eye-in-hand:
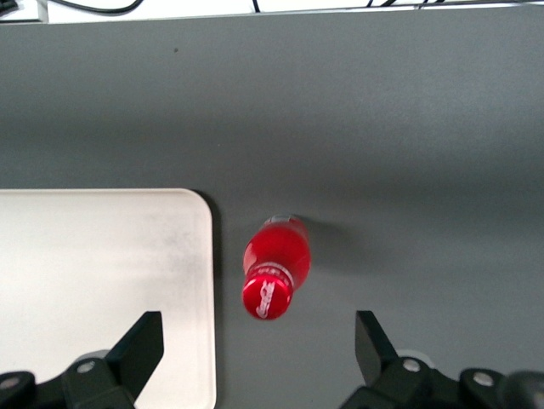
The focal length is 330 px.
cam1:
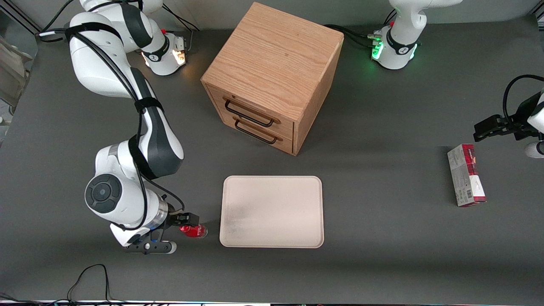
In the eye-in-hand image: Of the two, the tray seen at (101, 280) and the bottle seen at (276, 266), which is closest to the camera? bottle
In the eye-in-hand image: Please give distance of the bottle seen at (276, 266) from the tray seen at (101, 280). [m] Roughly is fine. 0.26
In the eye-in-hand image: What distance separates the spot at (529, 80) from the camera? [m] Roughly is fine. 0.32
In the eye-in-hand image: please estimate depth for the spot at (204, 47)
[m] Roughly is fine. 0.34
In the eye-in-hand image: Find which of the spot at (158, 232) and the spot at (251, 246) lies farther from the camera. spot at (158, 232)
